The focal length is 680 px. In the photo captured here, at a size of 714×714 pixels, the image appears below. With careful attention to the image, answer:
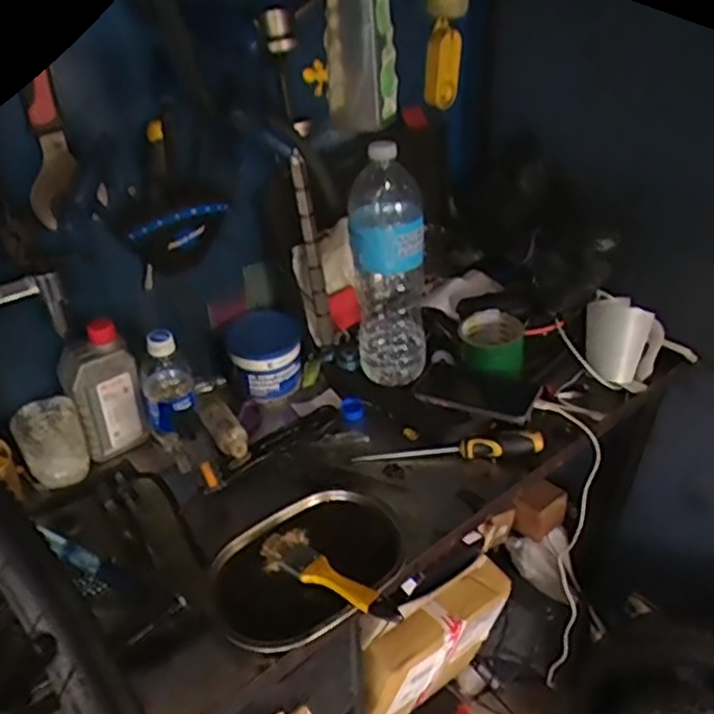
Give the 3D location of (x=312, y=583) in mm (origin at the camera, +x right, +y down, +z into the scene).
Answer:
(-45, 230, 690)

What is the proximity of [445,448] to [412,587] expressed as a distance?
22.4cm

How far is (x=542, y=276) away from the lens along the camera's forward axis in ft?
3.12

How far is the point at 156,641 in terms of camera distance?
2.179 ft

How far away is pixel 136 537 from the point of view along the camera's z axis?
2.481ft

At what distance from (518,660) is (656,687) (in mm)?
252

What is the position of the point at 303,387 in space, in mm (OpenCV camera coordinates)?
(-76, 44, 968)

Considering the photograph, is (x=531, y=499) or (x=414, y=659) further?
(x=531, y=499)

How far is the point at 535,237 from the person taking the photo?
0.96 metres

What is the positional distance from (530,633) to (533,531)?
179mm

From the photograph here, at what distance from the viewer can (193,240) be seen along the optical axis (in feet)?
2.67

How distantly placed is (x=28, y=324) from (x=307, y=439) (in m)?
0.36

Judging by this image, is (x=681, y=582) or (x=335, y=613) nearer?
(x=335, y=613)

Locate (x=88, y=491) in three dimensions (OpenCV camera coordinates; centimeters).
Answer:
(-31.7, 15.9, 80.4)

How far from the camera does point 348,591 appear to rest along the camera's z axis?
0.67m

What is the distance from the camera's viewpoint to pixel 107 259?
0.79 meters

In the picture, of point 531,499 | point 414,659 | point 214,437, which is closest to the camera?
point 214,437

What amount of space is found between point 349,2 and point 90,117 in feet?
1.00

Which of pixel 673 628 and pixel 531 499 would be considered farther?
pixel 531 499

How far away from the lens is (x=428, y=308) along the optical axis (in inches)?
40.13

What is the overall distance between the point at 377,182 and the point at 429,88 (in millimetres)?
308

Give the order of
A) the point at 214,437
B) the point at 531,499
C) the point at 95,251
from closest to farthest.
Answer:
the point at 95,251 → the point at 214,437 → the point at 531,499

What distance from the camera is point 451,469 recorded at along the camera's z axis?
33.32 inches
